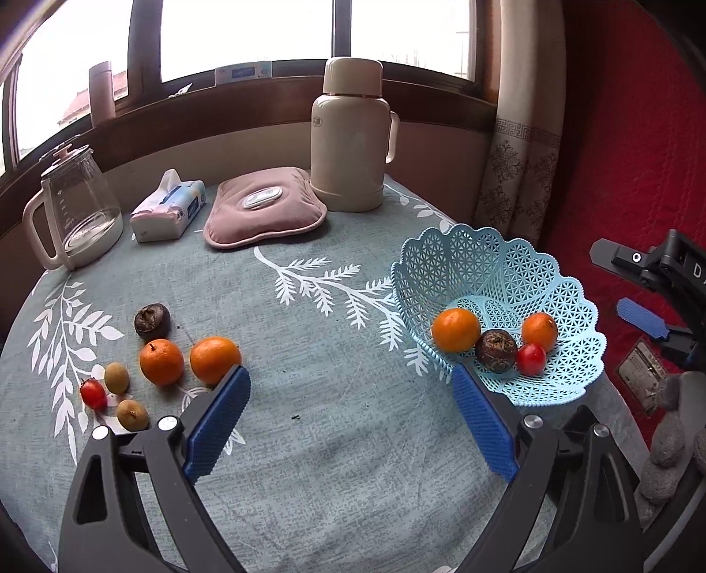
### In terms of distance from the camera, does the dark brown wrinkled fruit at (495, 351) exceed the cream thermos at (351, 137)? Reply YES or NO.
NO

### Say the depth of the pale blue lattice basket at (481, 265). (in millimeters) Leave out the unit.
286

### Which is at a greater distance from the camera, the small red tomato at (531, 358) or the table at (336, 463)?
small red tomato

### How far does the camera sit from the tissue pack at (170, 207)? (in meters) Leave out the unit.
0.324

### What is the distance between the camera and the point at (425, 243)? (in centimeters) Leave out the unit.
26.6

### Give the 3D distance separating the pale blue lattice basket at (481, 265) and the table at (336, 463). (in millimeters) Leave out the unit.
253

